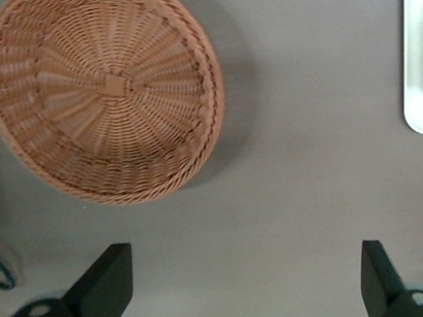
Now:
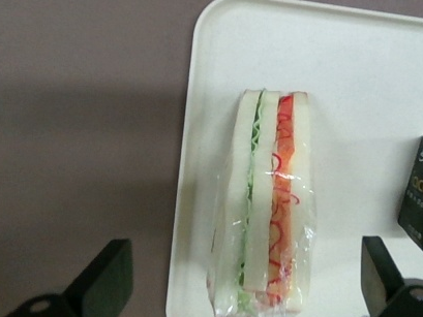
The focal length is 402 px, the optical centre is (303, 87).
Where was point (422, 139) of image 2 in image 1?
out of view
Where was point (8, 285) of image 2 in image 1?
[318, 109]
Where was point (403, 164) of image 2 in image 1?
out of view
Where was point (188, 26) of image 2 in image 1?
out of view
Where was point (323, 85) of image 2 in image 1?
out of view
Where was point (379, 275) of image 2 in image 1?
on the gripper
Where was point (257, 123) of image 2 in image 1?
out of view
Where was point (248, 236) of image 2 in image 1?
out of view
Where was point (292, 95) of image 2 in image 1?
out of view
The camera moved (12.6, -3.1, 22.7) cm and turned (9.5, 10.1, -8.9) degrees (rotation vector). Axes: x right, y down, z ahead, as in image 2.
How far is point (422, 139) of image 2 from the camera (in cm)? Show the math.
In image 1: out of view, so can't triangulate
Depth ≈ 31.1 cm
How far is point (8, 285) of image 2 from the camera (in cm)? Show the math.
In image 1: (318, 109)
Lens distortion: small
Without the rotation = (318, 109) rotated by (-9.5, -10.1, 8.9) degrees = (237, 174)
Parallax in x = 237 - 8 = 229 px
Pixels from centre = 237 - 303 = -66 px
Depth = (focal length × move right - pixels from centre × move ahead) / parallax = (402 × 12.6 - (-66) × 22.7) / 229 = (5065.2 - (-1498.2)) / 229 = 6563.4 / 229 = 28.7 cm
